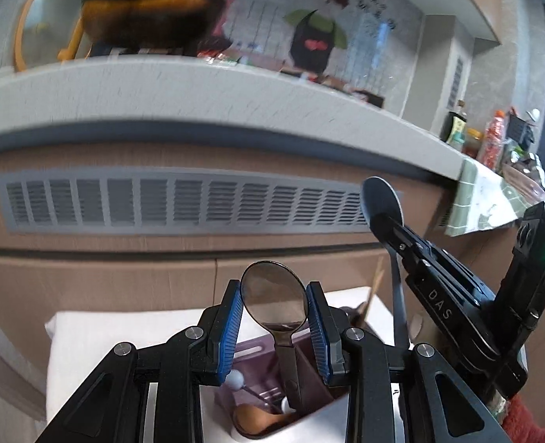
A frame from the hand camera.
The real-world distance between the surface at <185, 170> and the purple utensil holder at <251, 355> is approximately one hundred ninety-two millimetres.
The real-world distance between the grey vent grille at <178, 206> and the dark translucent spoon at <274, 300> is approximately one hundred seventy-eight millimetres.
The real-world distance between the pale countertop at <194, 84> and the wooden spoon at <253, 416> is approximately two hundred seventy-six millimetres.
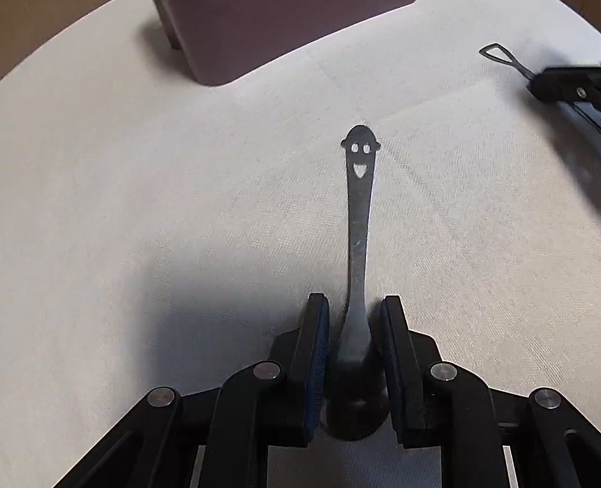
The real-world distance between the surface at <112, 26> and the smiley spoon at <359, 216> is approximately three hundred twenty-four millimetres.
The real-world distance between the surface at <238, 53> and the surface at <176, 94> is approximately fifty-three millimetres.
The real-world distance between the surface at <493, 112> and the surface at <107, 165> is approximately two hundred forty-nine millimetres.
